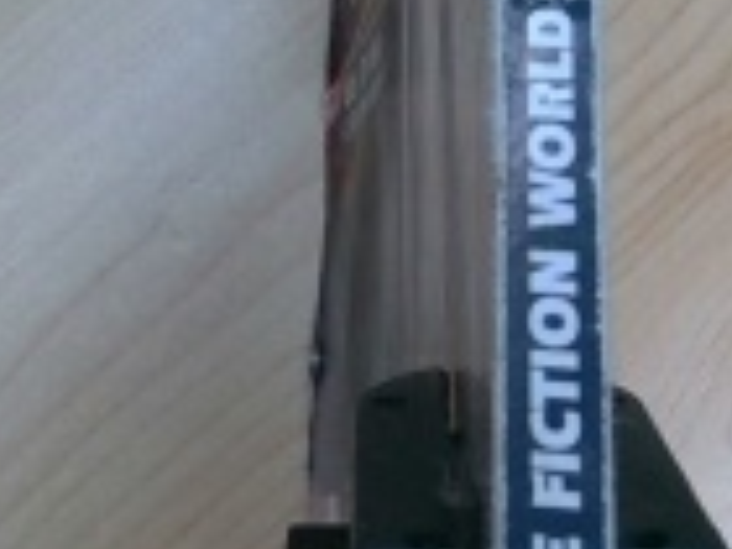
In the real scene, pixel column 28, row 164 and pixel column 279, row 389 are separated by 74 millimetres, point to point.
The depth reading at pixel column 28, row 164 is 255 millimetres.
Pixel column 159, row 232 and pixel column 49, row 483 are 60 millimetres apart.
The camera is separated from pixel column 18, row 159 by 255 millimetres.
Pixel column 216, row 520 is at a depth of 239 millimetres.
